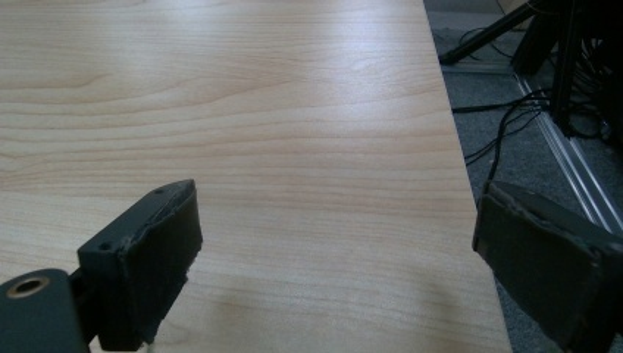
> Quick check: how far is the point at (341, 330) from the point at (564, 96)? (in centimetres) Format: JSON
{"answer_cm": 135.7}
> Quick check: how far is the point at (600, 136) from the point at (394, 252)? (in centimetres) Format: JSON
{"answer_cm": 140.8}
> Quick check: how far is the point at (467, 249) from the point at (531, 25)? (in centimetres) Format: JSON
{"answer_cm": 147.7}
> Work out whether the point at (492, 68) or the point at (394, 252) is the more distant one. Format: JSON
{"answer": "point at (492, 68)"}
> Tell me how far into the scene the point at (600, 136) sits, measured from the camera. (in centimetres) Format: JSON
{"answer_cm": 111.2}
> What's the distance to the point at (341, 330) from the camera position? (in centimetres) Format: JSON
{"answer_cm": 10.3}
